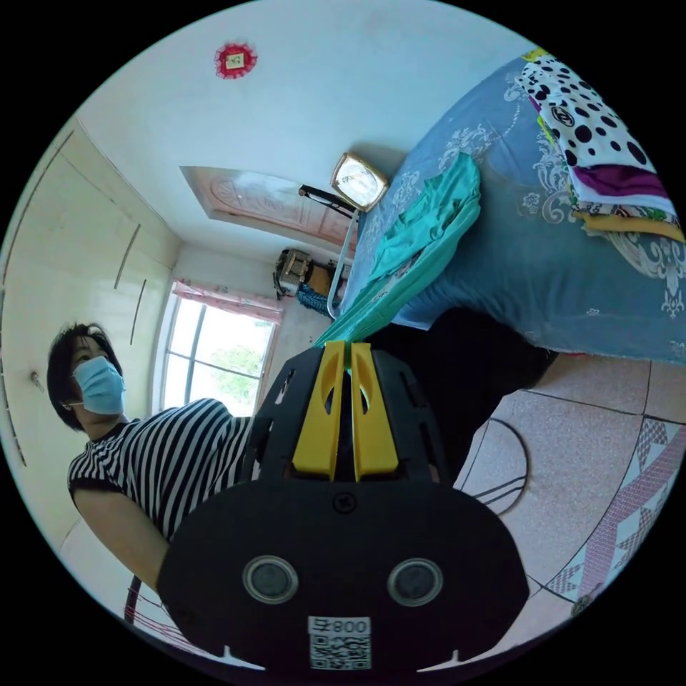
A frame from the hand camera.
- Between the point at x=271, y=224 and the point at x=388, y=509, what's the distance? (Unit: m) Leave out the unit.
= 2.828
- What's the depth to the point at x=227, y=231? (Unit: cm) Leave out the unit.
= 227.5
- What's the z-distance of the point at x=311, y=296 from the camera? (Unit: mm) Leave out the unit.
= 2932
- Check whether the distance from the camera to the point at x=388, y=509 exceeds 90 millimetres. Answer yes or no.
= No.
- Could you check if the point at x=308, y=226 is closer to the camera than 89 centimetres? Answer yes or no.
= No.
